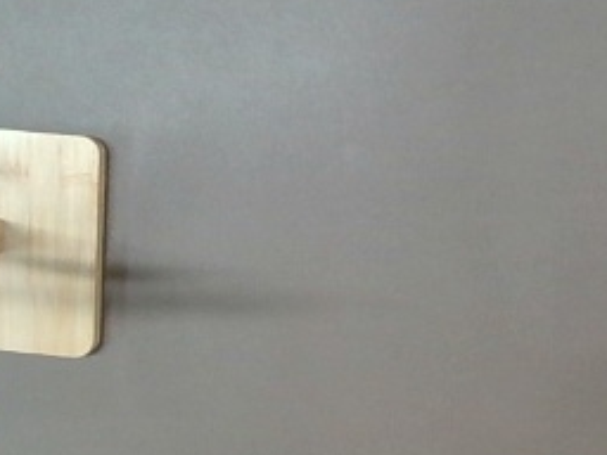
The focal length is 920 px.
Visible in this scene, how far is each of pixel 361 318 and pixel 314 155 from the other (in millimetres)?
121

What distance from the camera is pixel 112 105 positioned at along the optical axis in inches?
26.91

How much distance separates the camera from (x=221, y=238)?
676 mm

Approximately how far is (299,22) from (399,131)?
0.333 ft

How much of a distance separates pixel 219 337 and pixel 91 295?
0.312 feet

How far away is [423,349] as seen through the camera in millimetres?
652

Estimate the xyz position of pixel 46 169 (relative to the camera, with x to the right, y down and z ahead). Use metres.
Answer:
(-0.176, -0.040, 0.688)

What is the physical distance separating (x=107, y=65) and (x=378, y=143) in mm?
197

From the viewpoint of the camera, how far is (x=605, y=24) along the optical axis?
60.9cm

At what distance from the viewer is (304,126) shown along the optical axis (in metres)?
0.657

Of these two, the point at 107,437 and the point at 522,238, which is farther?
the point at 107,437

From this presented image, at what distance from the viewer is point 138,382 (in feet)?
2.288

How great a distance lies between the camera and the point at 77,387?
70.7cm

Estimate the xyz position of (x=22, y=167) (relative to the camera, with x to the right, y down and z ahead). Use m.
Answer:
(-0.193, -0.041, 0.691)

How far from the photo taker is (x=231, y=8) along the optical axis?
2.168 ft

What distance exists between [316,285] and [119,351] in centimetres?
15.4

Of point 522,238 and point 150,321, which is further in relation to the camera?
point 150,321

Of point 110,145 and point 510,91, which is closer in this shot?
point 510,91

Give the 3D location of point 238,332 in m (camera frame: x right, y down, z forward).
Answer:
(-0.045, 0.077, 0.679)

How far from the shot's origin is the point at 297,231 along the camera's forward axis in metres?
0.664

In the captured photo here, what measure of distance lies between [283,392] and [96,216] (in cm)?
18.1
